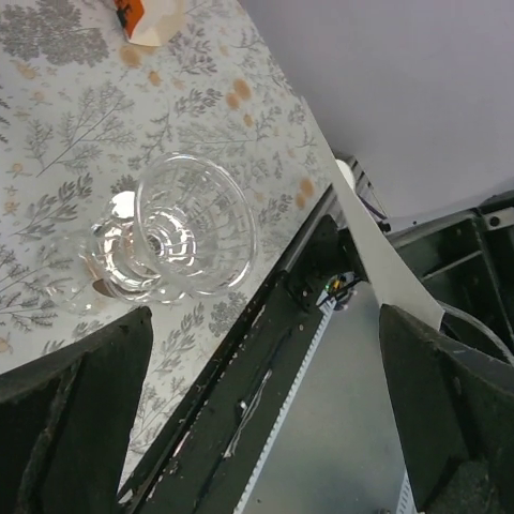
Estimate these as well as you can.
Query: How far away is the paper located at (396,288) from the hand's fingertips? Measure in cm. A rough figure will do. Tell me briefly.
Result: It measures 5 cm.
